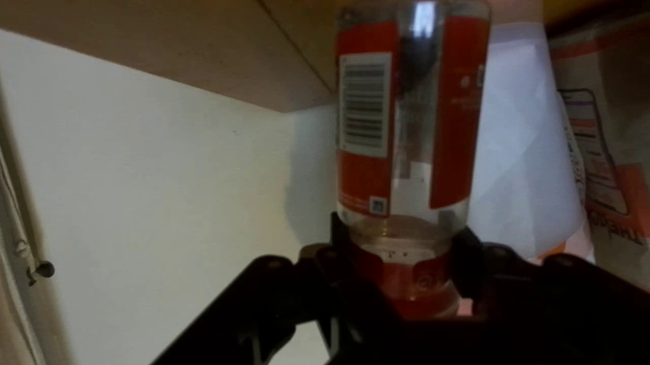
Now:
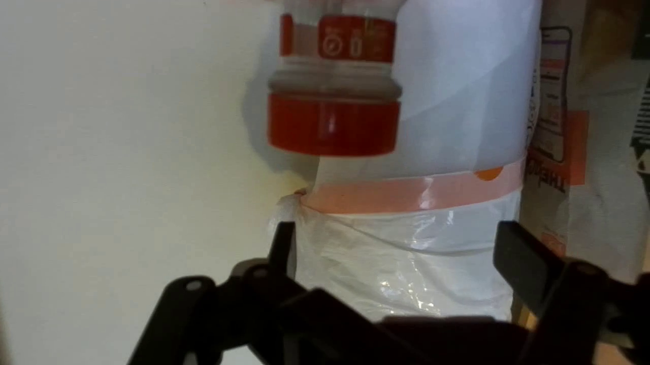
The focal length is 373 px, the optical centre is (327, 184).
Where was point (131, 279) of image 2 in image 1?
out of view
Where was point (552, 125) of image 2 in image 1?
[603, 179]
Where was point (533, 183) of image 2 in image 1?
[603, 235]
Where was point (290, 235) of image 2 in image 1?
on the gripper
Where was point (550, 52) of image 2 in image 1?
[577, 113]
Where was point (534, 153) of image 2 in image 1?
[594, 205]
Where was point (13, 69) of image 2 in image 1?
[86, 229]
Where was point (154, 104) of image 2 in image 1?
[208, 230]
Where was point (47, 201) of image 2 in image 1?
[131, 339]
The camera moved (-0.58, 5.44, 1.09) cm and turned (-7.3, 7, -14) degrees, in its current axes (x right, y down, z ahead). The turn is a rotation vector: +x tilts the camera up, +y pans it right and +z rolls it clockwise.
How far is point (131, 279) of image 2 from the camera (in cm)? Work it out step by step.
Same point in image 1: out of view, so can't triangulate
Depth ≈ 57.3 cm
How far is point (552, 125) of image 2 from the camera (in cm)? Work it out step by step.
Same point in image 1: (603, 179)
Lens distortion: small
Without the rotation = (603, 179) rotated by (7.3, -7, 14) degrees = (537, 191)
Disparity in y = 191 − 125 = 66 px
Pixels from centre = 191 − 184 = 7 px
Depth = (focal length × move down − pixels from centre × move ahead) ÷ disparity = (373 × 5.44 − 7 × 1.09) ÷ 66 = (2029.12 − 7.63) ÷ 66 = 2021.49 ÷ 66 = 30.6 cm
